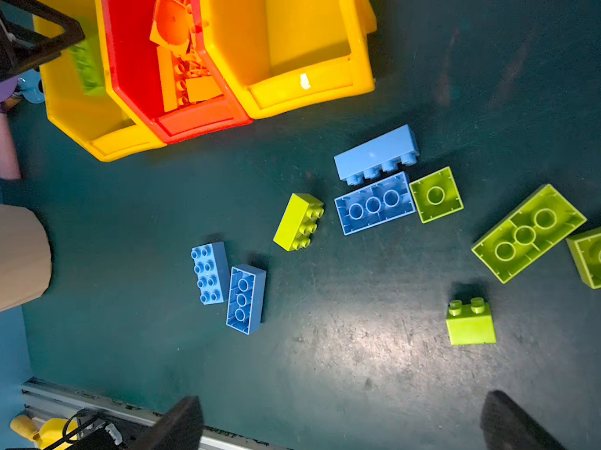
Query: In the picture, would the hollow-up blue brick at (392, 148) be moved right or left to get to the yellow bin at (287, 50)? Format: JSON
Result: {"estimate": "left"}
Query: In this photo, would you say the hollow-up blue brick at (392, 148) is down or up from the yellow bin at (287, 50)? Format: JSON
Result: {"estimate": "down"}
